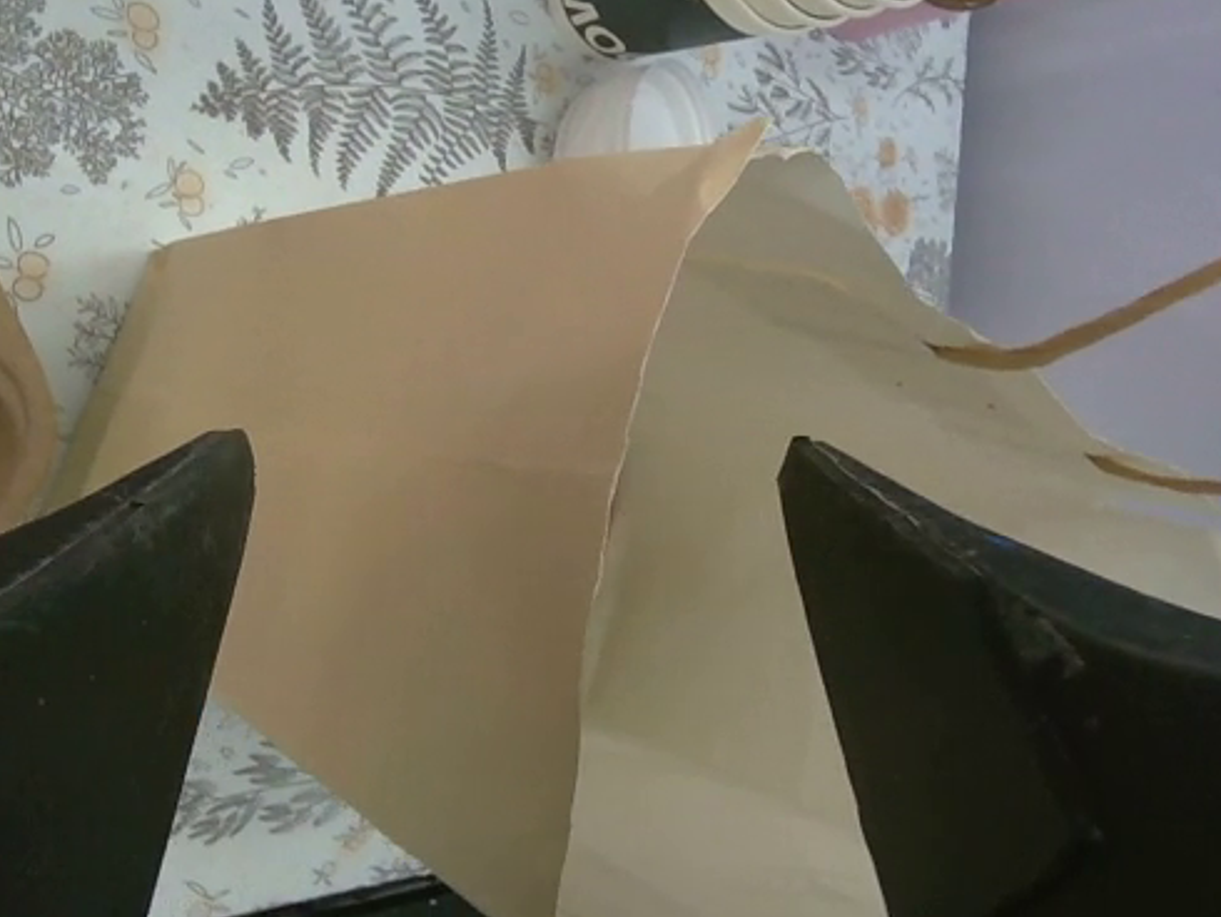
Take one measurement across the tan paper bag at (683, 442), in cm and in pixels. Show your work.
True size ≈ 12.3 cm
Edges: (321, 776), (886, 256)
Size in pixels = √((886 - 321)² + (776 - 256)²) = 768 px
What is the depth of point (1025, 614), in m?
0.081
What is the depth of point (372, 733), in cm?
14.5
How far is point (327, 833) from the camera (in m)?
0.389
